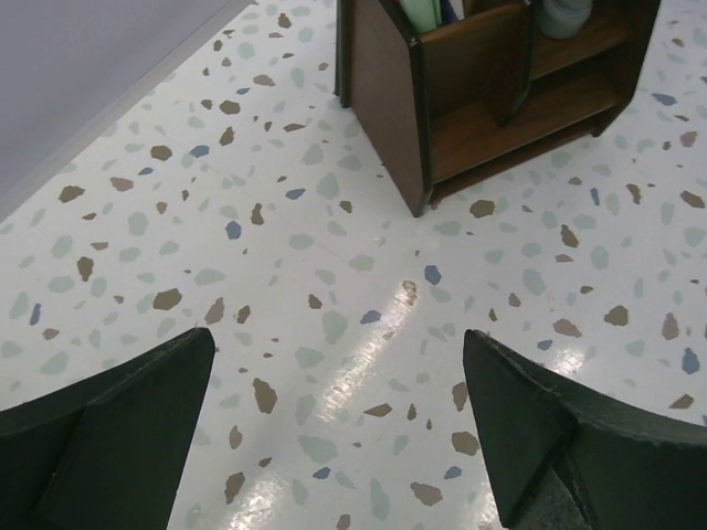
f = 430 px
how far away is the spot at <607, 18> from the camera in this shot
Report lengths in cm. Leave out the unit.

30

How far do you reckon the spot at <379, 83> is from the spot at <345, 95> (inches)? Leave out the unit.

3

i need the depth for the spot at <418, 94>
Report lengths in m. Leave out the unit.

0.25

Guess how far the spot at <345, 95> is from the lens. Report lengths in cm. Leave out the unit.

36

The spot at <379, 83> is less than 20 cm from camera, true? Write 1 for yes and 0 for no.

0

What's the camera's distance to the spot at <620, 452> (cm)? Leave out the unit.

6

